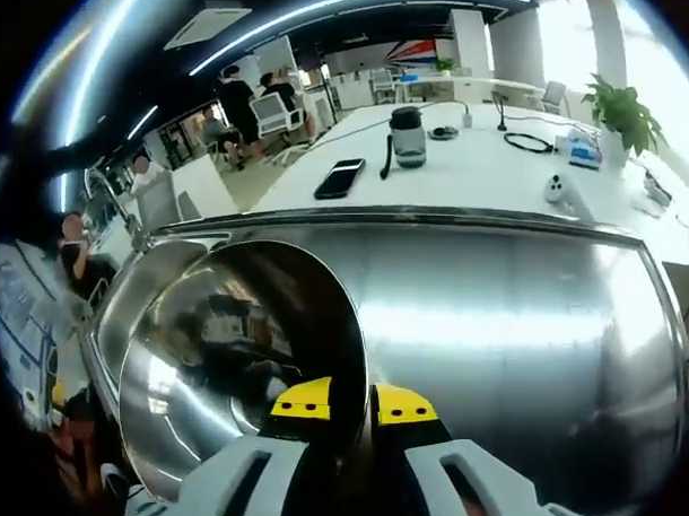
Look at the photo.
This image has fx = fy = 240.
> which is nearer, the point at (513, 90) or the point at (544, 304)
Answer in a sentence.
Checking the point at (513, 90) against the point at (544, 304), the one with less depth is the point at (544, 304).
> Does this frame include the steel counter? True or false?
True
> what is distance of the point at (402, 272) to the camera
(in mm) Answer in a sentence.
The distance from the camera to the point at (402, 272) is 235 millimeters.
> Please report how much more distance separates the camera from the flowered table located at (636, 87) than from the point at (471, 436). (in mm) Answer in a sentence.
I can't find the flowered table in this picture.
